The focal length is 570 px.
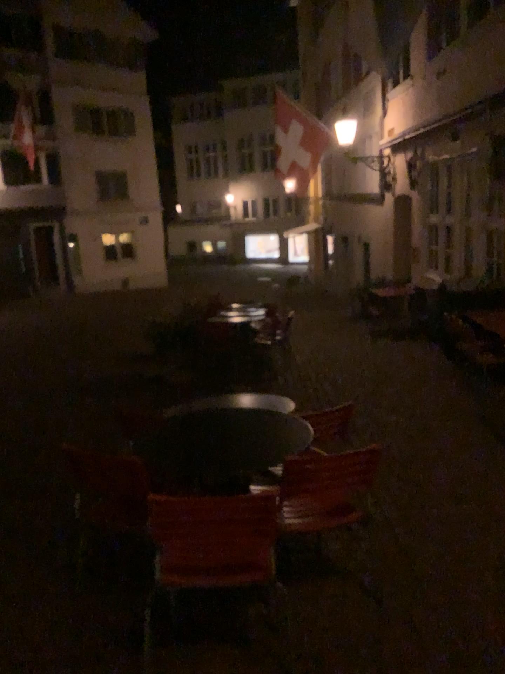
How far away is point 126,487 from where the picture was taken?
7.70 feet

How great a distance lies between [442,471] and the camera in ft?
12.8

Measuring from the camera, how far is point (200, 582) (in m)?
2.03

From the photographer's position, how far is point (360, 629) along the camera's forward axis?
7.69 feet

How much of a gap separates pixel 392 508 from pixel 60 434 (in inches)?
116

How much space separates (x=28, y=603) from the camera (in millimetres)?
2549

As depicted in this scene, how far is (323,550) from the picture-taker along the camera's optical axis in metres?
2.97

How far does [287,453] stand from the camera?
2.36 meters

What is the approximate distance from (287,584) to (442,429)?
2.53 meters

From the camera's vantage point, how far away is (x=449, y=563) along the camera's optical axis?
280 centimetres

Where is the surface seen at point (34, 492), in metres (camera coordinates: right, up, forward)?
(-1.43, -1.07, 3.74)

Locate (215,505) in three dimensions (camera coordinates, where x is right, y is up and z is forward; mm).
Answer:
(-118, -581, 1878)

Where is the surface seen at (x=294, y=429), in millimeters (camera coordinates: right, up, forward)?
(194, -447, 2553)

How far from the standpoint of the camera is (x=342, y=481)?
7.87ft

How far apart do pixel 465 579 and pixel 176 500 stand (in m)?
1.59
